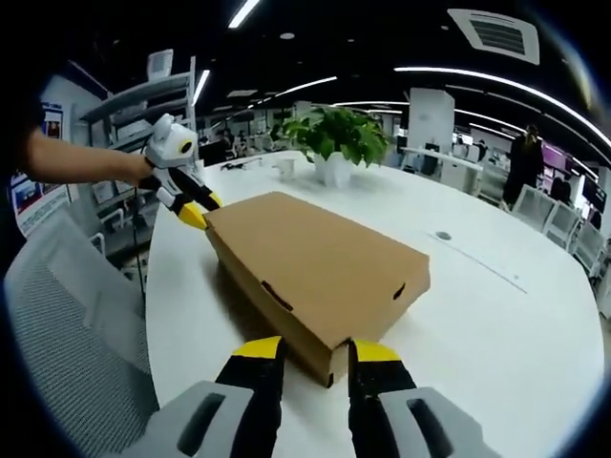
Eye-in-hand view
camera depth of the closed brown cardboard shoe box at <320, 263>:
17 cm
estimated depth of the surface at <450, 158>:
231 cm
Euclidean the surface at <417, 157>–the closed brown cardboard shoe box at <320, 263>:
484 cm
